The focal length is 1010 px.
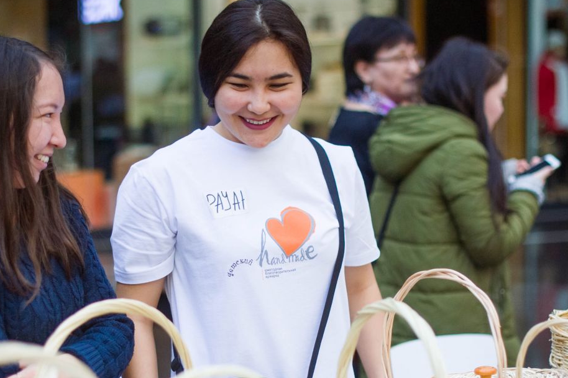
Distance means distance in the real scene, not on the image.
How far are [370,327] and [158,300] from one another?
504 mm

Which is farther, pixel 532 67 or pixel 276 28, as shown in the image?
pixel 532 67

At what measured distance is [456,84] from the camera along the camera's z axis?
332cm

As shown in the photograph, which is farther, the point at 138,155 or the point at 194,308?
the point at 138,155

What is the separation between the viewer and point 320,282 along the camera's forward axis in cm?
213

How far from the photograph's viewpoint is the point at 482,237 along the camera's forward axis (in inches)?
125

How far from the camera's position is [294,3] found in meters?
10.6

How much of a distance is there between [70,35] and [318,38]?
2712mm

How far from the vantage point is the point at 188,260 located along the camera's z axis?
2.08 m

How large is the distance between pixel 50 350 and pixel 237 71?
2.77 feet

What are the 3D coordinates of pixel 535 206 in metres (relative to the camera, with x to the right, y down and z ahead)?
(0.84, 0.06, 3.39)

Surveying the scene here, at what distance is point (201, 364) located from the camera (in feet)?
6.83

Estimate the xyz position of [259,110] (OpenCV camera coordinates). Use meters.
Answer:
(-0.05, -0.16, 2.01)

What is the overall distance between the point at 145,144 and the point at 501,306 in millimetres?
6903

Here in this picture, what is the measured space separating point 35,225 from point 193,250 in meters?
0.34

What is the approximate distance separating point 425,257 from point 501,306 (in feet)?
1.11

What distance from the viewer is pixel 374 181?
403 cm

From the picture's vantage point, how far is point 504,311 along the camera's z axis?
11.0ft

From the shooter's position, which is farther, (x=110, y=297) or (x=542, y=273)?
(x=542, y=273)

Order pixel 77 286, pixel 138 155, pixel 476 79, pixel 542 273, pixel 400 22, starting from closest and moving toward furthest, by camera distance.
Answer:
pixel 77 286 → pixel 476 79 → pixel 400 22 → pixel 542 273 → pixel 138 155

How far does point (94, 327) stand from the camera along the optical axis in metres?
1.91

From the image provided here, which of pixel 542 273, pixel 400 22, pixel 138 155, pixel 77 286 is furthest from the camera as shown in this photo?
pixel 138 155

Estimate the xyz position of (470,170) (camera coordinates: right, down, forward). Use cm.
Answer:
(59, -6, 320)
